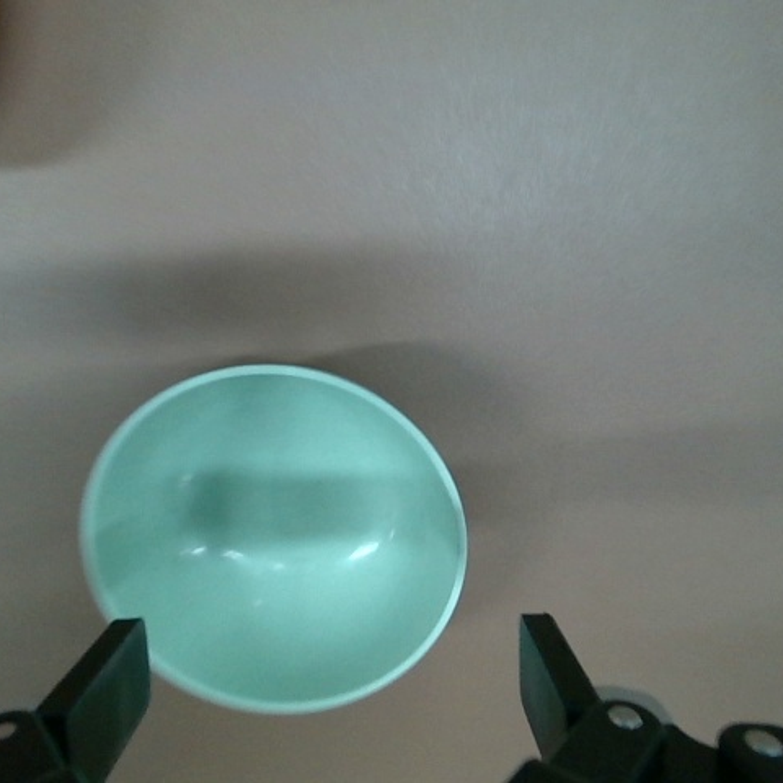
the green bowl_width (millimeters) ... 146
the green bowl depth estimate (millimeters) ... 277
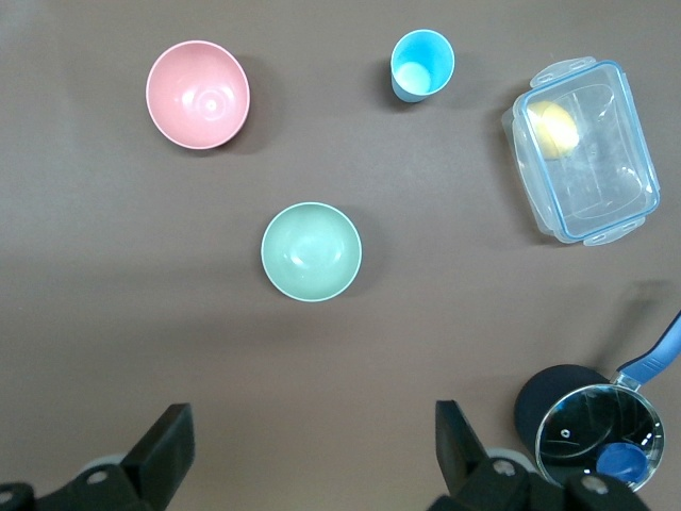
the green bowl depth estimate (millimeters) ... 604
